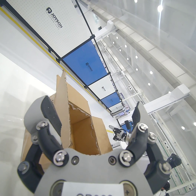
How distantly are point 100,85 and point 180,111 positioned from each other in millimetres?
7580

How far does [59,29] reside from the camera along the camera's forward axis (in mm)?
1827

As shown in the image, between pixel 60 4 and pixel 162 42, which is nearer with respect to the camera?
pixel 60 4

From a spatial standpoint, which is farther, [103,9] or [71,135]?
[103,9]

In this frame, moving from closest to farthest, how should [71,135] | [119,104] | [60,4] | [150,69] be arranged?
[71,135], [60,4], [119,104], [150,69]

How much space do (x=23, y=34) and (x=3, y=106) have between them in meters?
2.00

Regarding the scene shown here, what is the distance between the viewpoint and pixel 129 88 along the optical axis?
8.78 metres

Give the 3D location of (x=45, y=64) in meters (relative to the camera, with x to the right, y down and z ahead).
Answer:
(-1.085, -0.696, 1.749)

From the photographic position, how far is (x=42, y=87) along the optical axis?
0.52 meters

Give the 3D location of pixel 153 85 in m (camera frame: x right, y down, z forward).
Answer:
(5.405, -1.246, 8.670)

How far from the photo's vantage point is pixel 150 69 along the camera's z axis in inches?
327.26

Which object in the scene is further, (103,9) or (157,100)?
(103,9)

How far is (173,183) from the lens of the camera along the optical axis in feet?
20.60

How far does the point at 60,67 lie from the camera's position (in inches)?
92.39

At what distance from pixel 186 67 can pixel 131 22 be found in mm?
6311

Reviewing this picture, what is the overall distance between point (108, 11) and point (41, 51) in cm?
1121.7

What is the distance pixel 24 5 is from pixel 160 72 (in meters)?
9.23

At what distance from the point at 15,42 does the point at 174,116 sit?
35.110 ft

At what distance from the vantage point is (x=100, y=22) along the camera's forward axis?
9.08m

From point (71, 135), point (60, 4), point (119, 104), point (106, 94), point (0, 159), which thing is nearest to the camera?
point (0, 159)

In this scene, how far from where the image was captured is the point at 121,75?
9118 millimetres

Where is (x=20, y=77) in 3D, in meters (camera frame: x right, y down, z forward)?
(-0.376, -0.100, 0.403)

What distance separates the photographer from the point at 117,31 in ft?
31.11
